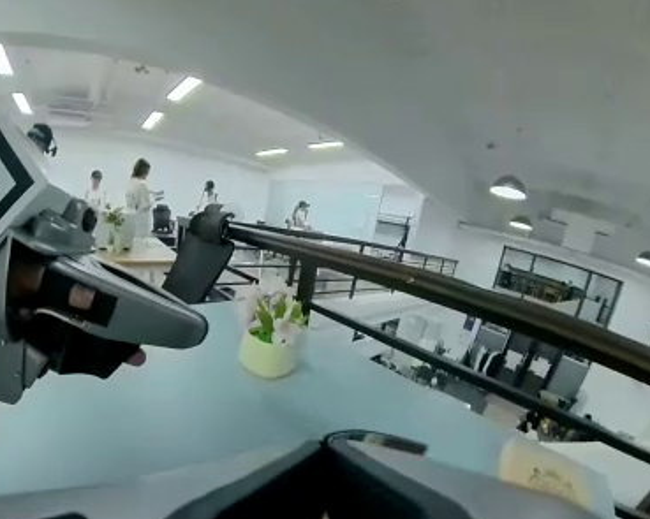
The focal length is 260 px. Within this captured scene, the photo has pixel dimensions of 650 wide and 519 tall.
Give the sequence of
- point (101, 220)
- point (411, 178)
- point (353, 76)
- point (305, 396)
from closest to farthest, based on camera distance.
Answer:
point (305, 396)
point (101, 220)
point (353, 76)
point (411, 178)

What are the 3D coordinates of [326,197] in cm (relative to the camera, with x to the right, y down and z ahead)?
(4.2, -149.7, 646.0)

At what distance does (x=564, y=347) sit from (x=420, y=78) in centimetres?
384.3

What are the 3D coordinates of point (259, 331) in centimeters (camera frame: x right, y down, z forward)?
(-14.3, 15.4, 55.0)

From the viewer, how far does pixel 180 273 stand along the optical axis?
128.2 cm

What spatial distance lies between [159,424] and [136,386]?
4.73 inches

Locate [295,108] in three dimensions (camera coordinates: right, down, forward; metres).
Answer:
(-0.299, -1.548, 2.595)

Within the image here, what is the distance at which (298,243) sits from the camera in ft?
3.408

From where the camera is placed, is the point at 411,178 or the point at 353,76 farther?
the point at 411,178

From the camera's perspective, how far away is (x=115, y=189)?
5.089 meters

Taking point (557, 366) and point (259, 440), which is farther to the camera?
point (557, 366)

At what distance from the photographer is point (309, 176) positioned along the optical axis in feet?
22.096

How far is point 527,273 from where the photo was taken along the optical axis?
5.875 m

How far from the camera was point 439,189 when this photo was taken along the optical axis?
17.171 ft

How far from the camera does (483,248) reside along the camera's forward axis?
656.8cm

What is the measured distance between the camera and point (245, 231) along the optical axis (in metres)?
1.270

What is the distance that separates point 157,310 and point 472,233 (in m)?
7.822

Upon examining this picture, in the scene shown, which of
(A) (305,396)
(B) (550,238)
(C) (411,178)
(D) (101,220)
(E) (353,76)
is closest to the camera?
(A) (305,396)

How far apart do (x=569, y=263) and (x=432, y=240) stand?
3.642m

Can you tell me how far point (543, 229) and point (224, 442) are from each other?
7.434 m

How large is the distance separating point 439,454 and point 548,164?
18.573 feet

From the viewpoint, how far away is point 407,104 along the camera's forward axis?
11.396 ft

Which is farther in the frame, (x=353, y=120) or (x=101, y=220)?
(x=353, y=120)
